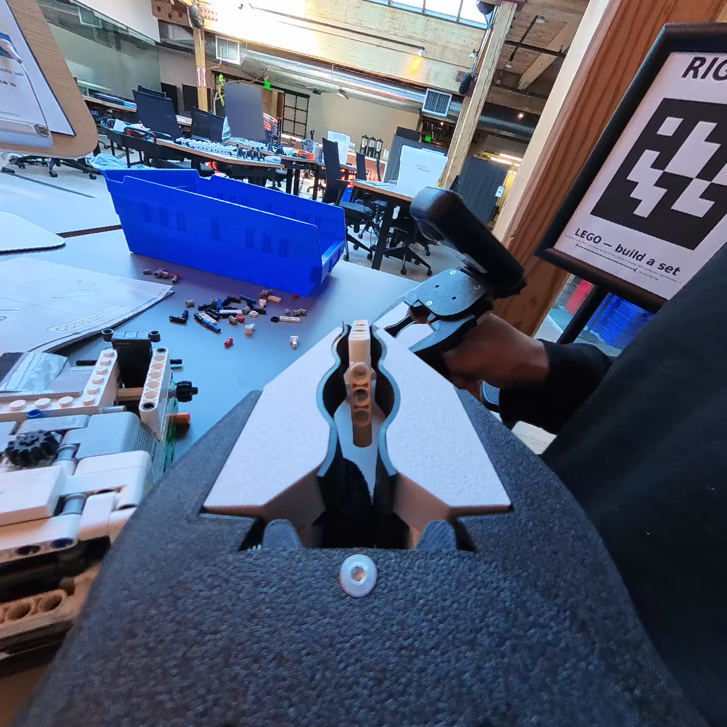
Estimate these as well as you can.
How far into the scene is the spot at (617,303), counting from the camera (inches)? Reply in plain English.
About 110.6 inches from the camera.
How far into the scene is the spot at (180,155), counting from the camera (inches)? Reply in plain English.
About 108.2 inches from the camera.
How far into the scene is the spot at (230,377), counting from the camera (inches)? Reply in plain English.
About 10.7 inches from the camera.
